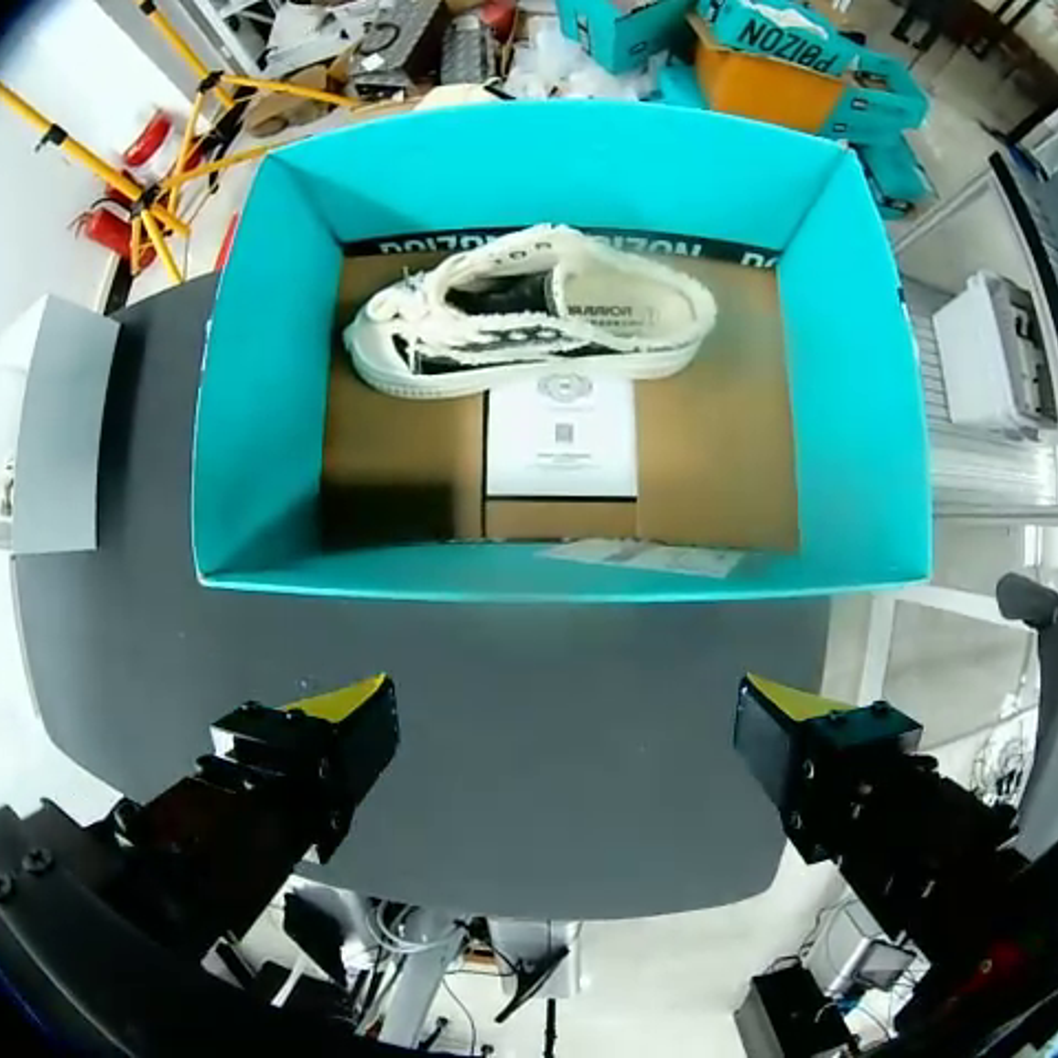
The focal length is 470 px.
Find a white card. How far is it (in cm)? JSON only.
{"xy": [560, 430], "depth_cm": 34.6}
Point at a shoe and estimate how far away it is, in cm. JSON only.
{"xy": [591, 303], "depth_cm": 30.9}
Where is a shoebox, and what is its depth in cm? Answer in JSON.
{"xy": [340, 490], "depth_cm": 34.2}
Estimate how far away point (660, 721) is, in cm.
35.2
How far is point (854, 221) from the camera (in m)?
0.215
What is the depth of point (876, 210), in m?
0.195
